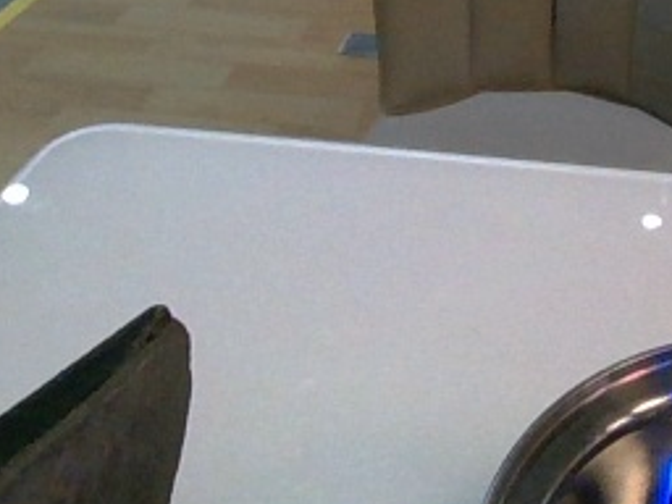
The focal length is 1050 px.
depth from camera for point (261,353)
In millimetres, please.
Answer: 640mm
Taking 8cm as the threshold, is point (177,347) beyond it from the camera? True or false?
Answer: True
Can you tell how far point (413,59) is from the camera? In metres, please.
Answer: 1.401m
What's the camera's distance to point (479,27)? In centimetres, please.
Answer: 143.1cm
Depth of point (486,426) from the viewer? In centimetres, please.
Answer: 57.7cm
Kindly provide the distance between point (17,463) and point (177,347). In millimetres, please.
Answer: 23mm
